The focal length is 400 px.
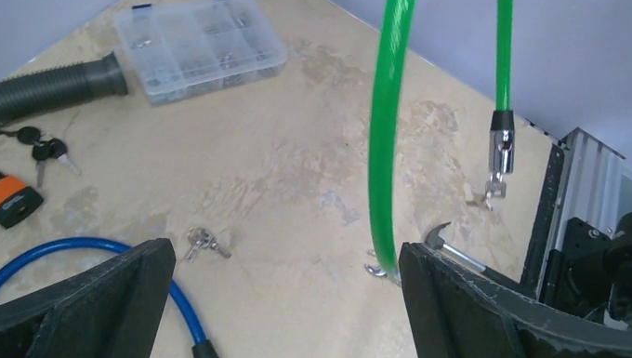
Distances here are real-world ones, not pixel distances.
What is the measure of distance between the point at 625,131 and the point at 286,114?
58.1cm

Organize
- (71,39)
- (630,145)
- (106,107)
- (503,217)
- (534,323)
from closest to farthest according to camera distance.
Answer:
(534,323), (106,107), (71,39), (503,217), (630,145)

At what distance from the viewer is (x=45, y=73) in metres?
0.456

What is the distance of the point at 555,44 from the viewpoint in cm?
64.3

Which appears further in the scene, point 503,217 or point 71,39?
point 503,217

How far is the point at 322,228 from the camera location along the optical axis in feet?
1.661

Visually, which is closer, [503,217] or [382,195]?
[382,195]

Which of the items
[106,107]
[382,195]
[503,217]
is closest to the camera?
[382,195]

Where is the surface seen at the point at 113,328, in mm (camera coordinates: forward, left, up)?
(101, 52, -39)

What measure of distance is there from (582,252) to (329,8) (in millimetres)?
559

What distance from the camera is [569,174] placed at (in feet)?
2.212

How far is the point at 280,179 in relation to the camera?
1.712 feet

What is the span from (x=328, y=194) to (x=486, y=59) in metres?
0.408

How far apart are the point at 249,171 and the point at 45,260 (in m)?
0.243

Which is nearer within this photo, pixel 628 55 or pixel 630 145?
pixel 628 55

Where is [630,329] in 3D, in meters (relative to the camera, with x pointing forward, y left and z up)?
(0.548, -0.426, -0.204)

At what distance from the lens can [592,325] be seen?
0.076 m

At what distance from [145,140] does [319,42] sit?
0.327m

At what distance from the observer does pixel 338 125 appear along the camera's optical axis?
592mm

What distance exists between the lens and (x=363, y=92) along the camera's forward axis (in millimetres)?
636

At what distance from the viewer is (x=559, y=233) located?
1.996ft

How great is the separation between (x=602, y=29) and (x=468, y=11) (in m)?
0.192

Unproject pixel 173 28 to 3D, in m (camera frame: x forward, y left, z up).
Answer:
(0.539, 0.195, 0.204)
